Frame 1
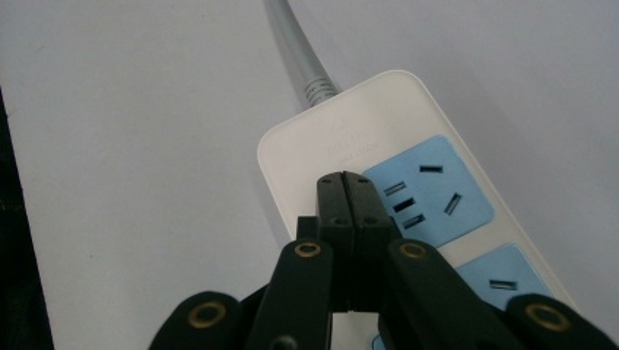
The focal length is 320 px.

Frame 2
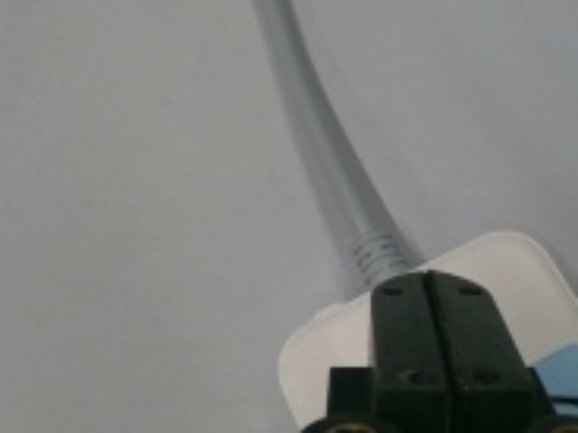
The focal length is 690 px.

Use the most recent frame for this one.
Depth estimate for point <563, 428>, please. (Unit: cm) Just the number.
6.8
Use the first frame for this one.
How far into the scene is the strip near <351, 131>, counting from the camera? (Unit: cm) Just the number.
11.8
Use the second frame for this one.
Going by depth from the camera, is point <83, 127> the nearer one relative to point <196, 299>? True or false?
false
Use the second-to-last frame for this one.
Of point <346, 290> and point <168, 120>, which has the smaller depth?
point <346, 290>
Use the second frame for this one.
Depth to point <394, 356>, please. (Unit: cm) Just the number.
8.1
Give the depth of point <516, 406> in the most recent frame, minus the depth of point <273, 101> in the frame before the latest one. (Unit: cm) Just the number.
-8.9
